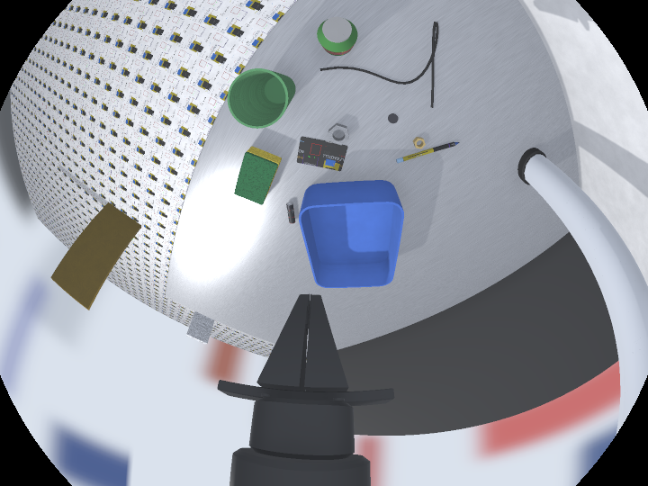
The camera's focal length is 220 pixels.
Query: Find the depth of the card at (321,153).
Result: Around 37.3 centimeters.
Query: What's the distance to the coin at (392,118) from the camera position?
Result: Around 31.3 centimeters.
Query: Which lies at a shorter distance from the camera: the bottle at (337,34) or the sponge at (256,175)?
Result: The bottle.
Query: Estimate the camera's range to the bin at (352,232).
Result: Around 50.3 centimeters.
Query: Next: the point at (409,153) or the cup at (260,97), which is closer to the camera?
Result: The cup at (260,97).
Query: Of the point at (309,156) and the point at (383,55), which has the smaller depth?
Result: The point at (383,55).
